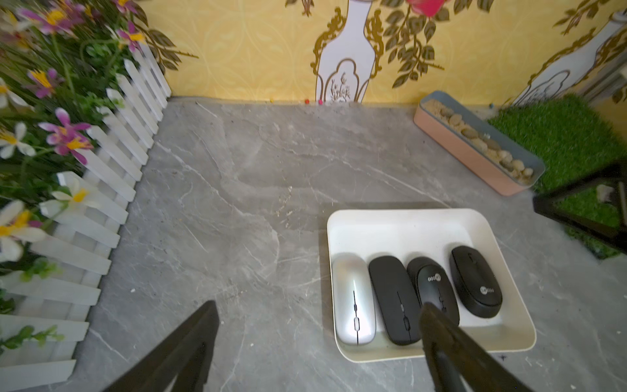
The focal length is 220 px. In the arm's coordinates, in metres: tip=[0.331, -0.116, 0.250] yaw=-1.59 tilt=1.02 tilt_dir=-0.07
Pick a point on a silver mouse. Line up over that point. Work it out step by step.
Silver mouse: at (353, 301)
Spot straight below the gripper: (300, 329)
Gap right in the image ≈ 0.071 m
Gap up in the image ≈ 0.029 m
Image right, in the arm's axes = (cos(yaw), sin(yaw)) = (cos(-1.59), sin(-1.59)) = (-0.019, -1.000)
Image up, in the arm's axes = (-sin(yaw), cos(yaw)) = (1.000, -0.019)
Move = gap right · image right + gap up · image up = 0.071 · (-0.019, -1.000) + 0.029 · (1.000, -0.019) = (0.028, -0.072) m
Target = tip + move = (0.331, -0.116) + (0.028, -0.072) = (0.359, -0.188) m
Length of the move = √(0.028² + (-0.072)²) = 0.077 m
Lined up to begin with (within 0.02 m)? 0.077 ≥ 0.02, so no
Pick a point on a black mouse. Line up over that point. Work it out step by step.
Black mouse: at (397, 298)
Spot straight below the gripper: (300, 329)
Gap right in the image ≈ 0.134 m
Gap up in the image ≈ 0.033 m
Image right, in the arm's axes = (cos(yaw), sin(yaw)) = (cos(-1.59), sin(-1.59)) = (-0.019, -1.000)
Image up, in the arm's axes = (-sin(yaw), cos(yaw)) = (1.000, -0.019)
Move = gap right · image right + gap up · image up = 0.134 · (-0.019, -1.000) + 0.033 · (1.000, -0.019) = (0.030, -0.135) m
Target = tip + move = (0.331, -0.116) + (0.030, -0.135) = (0.361, -0.251) m
Length of the move = √(0.030² + (-0.135)²) = 0.138 m
Lined up to begin with (within 0.02 m)? 0.138 ≥ 0.02, so no
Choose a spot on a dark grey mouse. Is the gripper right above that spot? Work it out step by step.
Dark grey mouse: at (475, 282)
Spot straight below the gripper: (300, 329)
Gap right in the image ≈ 0.255 m
Gap up in the image ≈ 0.053 m
Image right, in the arm's axes = (cos(yaw), sin(yaw)) = (cos(-1.59), sin(-1.59)) = (-0.019, -1.000)
Image up, in the arm's axes = (-sin(yaw), cos(yaw)) = (1.000, -0.019)
Move = gap right · image right + gap up · image up = 0.255 · (-0.019, -1.000) + 0.053 · (1.000, -0.019) = (0.048, -0.256) m
Target = tip + move = (0.331, -0.116) + (0.048, -0.256) = (0.379, -0.372) m
Length of the move = √(0.048² + (-0.256)²) = 0.260 m
Lined up (within 0.02 m)? 0.260 ≥ 0.02, so no
